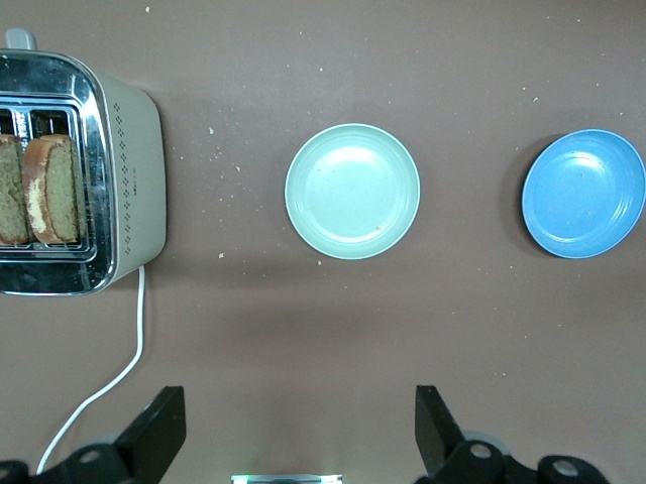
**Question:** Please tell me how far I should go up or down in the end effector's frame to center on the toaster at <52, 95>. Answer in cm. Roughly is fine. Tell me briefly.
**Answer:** You'd move 19 centimeters up.

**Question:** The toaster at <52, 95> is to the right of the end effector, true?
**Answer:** No

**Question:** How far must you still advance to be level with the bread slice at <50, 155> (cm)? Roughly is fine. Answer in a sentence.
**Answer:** Along the gripper's pointing direction, the bread slice at <50, 155> lies ahead of the fingertips by 20 centimeters.

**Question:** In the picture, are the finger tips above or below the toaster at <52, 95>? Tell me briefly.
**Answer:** The finger tips appear below the toaster at <52, 95> in the picture.

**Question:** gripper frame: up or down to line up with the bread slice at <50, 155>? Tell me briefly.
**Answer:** Move the gripper up.

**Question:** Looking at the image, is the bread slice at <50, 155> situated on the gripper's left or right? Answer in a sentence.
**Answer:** Aligning the TCP with the bread slice at <50, 155> requires a shift to the left.

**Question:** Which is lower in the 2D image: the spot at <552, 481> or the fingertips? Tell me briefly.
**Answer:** The spot at <552, 481> is lower in the 2D image.

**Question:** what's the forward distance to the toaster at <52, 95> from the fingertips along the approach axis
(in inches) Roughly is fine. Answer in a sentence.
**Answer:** Along the gripper's pointing direction, the toaster at <52, 95> lies ahead of the fingertips by 9 inches.

